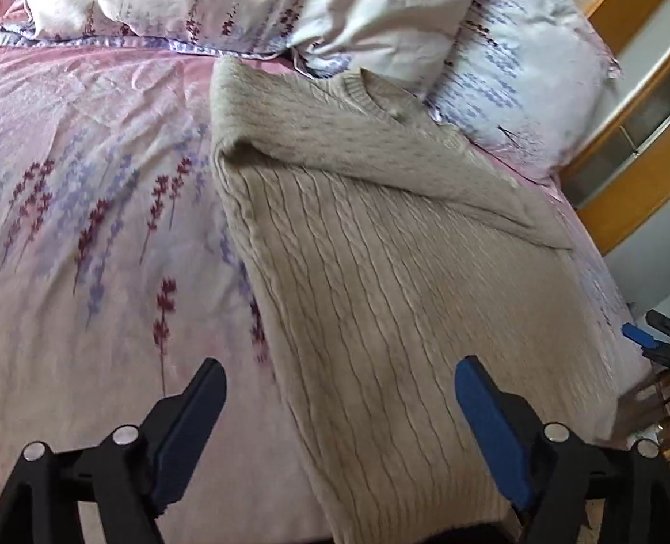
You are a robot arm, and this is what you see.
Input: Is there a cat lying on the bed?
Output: No, there's no cat.
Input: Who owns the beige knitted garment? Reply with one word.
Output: Unknown
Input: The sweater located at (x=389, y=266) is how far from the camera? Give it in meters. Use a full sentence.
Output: The camera is separated from the sweater located at (x=389, y=266) by 0.229 meters.
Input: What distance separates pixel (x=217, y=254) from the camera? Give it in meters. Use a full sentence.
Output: The depth of pixel (x=217, y=254) is 0.186 meters.
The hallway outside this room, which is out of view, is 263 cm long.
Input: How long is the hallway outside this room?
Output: 263 cm
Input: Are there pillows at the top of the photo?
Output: Yes, there are pillows at the top of the photo.
